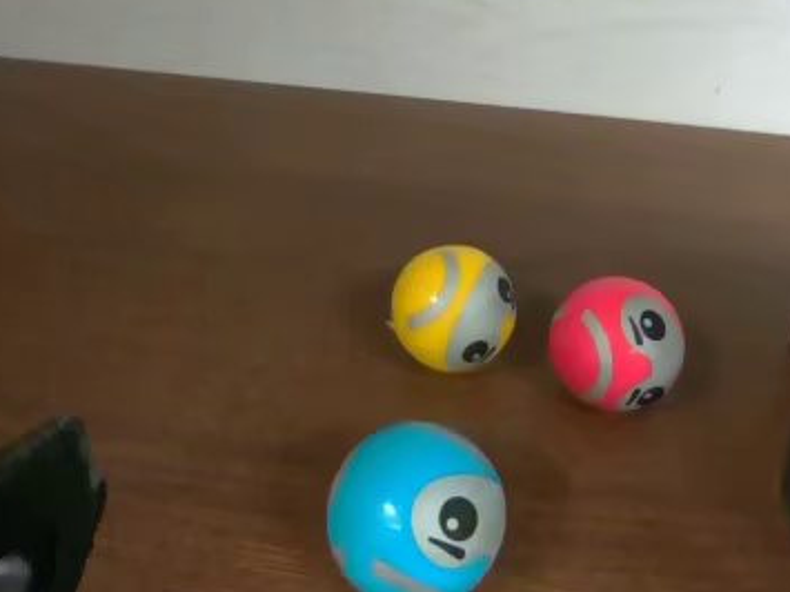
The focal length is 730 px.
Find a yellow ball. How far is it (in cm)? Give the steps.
Location: (455, 303)
Edges: (453, 245), (453, 370)
Size in pixels = 370 − 245 = 125 px
True size ≈ 5.7 cm
Depth = focal length × true size / size in pixels = 730 × 5.7 / 125 = 33.3 cm
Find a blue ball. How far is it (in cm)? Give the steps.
Location: (415, 495)
Edges: (328, 508), (504, 508)
Size in pixels = 504 − 328 = 176 px
True size ≈ 5.6 cm
Depth = focal length × true size / size in pixels = 730 × 5.6 / 176 = 23.2 cm
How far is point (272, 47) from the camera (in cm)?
65.3
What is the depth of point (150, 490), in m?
0.285
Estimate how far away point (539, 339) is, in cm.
37.5
